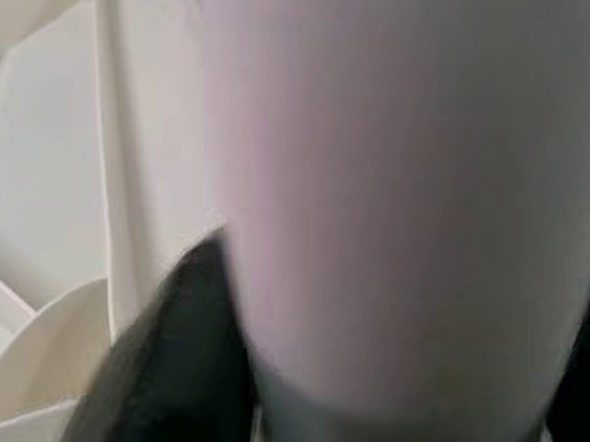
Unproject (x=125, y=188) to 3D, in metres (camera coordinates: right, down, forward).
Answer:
(-0.061, -0.012, 0.218)

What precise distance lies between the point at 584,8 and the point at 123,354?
0.176ft

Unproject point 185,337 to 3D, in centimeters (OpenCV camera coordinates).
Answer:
(-1.1, 1.2, 6.1)

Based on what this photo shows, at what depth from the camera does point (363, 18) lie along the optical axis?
0.156 ft

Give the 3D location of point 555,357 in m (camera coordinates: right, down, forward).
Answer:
(0.026, 0.014, 0.059)

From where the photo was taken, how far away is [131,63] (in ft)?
0.991

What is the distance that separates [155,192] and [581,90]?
0.181 metres

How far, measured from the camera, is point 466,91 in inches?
1.92

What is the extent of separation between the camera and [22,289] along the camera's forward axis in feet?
0.588

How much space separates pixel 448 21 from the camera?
0.151 ft

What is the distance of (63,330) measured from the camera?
165 millimetres

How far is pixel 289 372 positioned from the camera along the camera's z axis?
6.0 cm

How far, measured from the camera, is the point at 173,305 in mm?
65

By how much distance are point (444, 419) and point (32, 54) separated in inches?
12.89

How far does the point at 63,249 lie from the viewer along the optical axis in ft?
0.630
